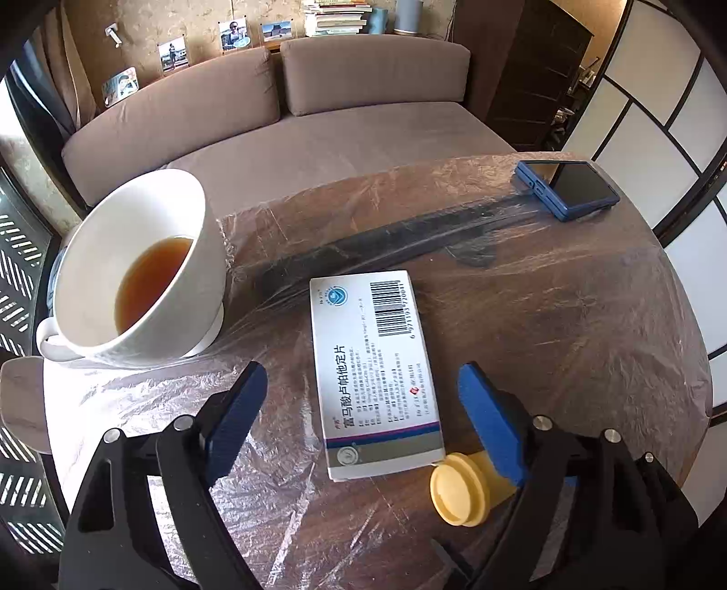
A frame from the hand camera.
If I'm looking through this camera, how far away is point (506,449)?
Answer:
2.6 in.
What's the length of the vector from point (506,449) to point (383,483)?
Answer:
2.6 in.
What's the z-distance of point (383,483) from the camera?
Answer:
4.2 in.
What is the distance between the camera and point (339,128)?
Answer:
36.3 in.
